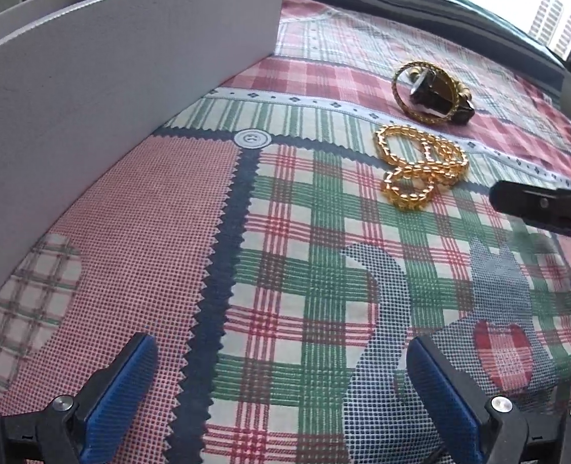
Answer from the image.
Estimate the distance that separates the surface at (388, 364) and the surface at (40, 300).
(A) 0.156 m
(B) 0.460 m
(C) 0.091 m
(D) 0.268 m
(A) 0.156 m
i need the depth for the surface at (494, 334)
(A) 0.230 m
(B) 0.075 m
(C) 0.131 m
(C) 0.131 m
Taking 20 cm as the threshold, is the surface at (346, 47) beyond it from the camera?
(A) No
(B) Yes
(B) Yes
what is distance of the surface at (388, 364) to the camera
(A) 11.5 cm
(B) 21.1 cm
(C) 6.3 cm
(A) 11.5 cm
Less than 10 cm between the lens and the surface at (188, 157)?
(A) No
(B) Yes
(A) No
